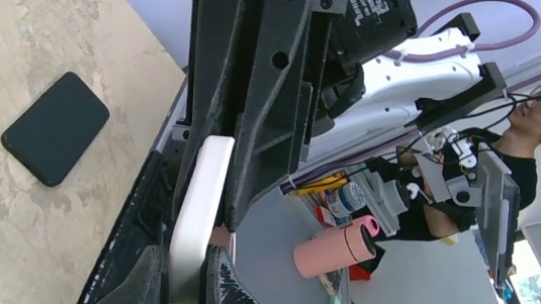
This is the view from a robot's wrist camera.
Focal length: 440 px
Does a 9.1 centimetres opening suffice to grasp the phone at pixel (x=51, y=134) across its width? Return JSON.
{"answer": true}

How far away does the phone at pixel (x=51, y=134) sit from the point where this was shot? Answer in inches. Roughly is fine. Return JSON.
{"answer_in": 18}

